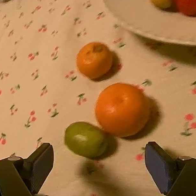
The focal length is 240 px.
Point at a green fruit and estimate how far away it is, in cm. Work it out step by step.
Location: (86, 139)
Edge pixels: (79, 155), (94, 125)
Size in pixels = √((94 - 79)² + (155 - 125)²) = 34 px
Physical size ≈ 2.6 cm
Distance from the camera = focal length · physical size / size in pixels = 240 · 2.6 / 34 = 18.4 cm
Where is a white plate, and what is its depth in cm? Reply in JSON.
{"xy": [131, 9], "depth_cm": 22.8}
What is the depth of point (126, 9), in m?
0.225
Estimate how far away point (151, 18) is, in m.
0.219
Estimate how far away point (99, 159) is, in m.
0.184
